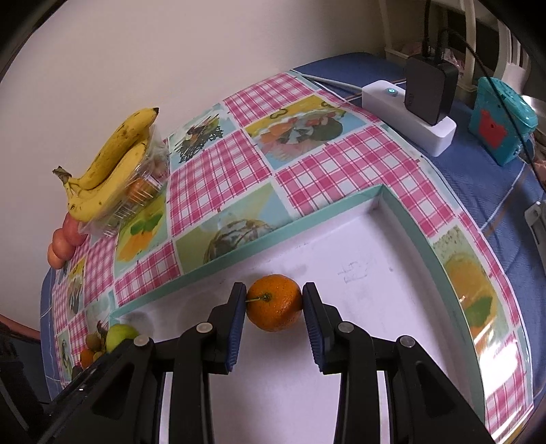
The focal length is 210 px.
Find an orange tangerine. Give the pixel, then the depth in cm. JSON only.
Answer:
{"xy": [275, 302], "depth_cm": 11.6}

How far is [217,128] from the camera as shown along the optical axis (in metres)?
0.281

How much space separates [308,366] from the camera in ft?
0.404

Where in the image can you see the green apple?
[119,336]

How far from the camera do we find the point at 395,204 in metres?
0.124

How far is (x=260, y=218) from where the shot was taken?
181 mm

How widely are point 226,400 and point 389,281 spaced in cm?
15.6

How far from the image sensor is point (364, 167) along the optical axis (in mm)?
166

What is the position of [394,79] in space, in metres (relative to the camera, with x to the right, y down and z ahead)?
(0.198, -0.249, 0.222)

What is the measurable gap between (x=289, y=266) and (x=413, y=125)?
0.186 metres

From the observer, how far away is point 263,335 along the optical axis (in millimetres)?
143

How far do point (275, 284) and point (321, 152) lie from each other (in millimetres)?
133

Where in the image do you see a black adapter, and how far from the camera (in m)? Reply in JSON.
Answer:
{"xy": [415, 109], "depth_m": 0.143}

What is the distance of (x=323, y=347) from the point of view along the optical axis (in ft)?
0.230

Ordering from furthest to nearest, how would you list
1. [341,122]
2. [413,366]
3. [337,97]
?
1. [337,97]
2. [341,122]
3. [413,366]

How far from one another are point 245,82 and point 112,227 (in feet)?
1.123

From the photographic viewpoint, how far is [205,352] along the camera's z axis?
68 millimetres

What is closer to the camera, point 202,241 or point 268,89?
point 202,241

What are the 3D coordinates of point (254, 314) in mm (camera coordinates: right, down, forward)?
(-11, 48, 120)

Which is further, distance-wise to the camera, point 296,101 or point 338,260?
point 296,101
